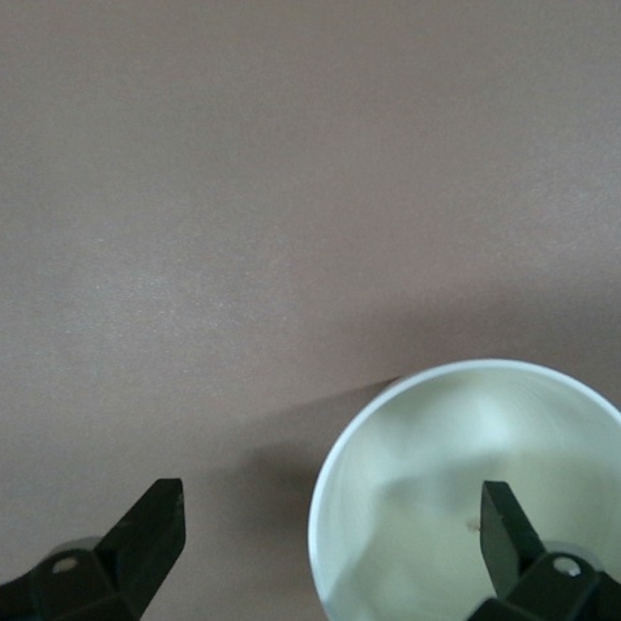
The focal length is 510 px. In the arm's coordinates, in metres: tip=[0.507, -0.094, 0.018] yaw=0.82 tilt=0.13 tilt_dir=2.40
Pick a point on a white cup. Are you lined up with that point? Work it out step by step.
White cup: pixel (393, 525)
Going straight down, the gripper lands at: (332, 509)
Offset right in the image ≈ 0.020 m
Offset up in the image ≈ -0.011 m
Image right, in the arm's axes = (cos(yaw), sin(yaw)) = (cos(0.82), sin(0.82)) = (0.682, 0.731)
Image up, in the arm's axes = (-sin(yaw), cos(yaw)) = (-0.731, 0.682)
Move = offset right * image right + offset up * image up = 0.020 * (0.682, 0.731) + (-0.011) * (-0.731, 0.682) = (0.022, 0.007) m
Target = tip + move = (0.507, -0.094) + (0.022, 0.007) = (0.529, -0.087) m
Length of the move = sqrt(0.022^2 + 0.007^2) = 0.023 m
Lined up (within 0.02 m)? 0.023 >= 0.02, so no
